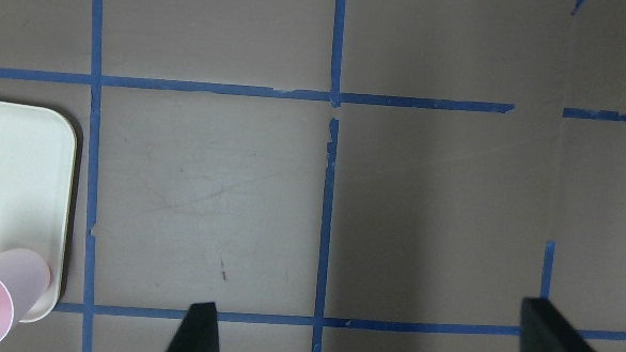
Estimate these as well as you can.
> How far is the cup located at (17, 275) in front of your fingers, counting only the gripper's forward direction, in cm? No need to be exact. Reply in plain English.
Projected onto the approach axis, the distance from the fingertips to the cup located at (17, 275) comes to 28cm.
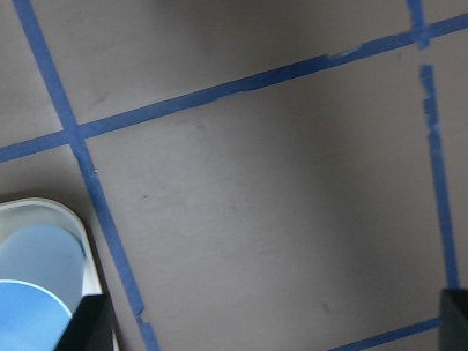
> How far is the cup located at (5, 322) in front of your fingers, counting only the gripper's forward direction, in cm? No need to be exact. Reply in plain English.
Projected onto the approach axis, the distance from the fingertips to the cup located at (5, 322) comes to 18cm.
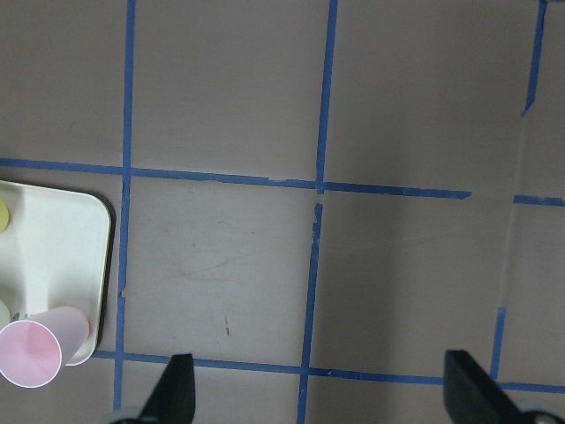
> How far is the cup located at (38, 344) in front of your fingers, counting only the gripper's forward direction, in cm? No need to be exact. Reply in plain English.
Projected onto the approach axis, the distance from the fingertips to the cup located at (38, 344) comes to 30cm.
